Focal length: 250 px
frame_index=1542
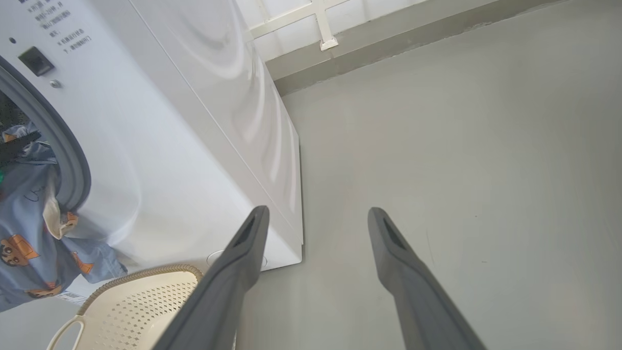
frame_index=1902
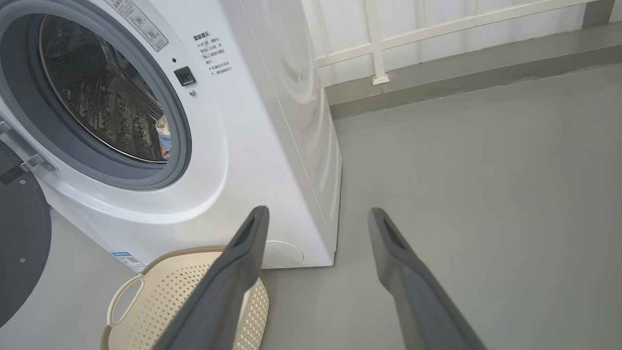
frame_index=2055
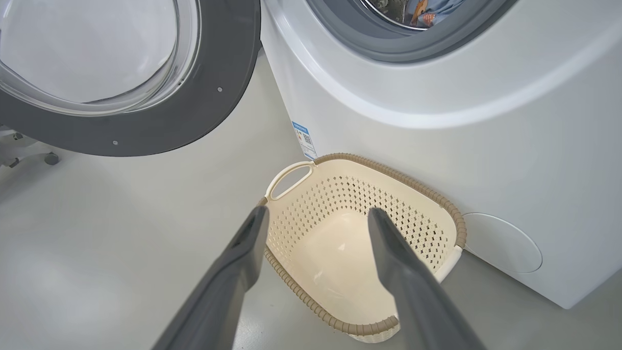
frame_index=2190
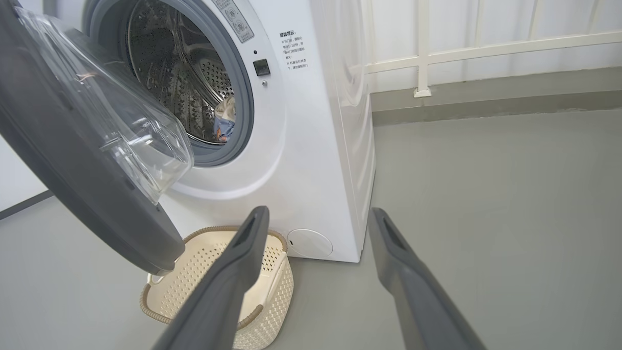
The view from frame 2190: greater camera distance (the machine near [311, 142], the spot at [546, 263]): The spot at [546, 263]
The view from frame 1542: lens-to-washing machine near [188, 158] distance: 26.9 centimeters
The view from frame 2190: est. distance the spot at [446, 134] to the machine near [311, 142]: 71.3 centimeters
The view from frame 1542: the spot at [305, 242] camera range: 49.8 centimeters
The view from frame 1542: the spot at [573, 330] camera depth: 27.5 centimeters
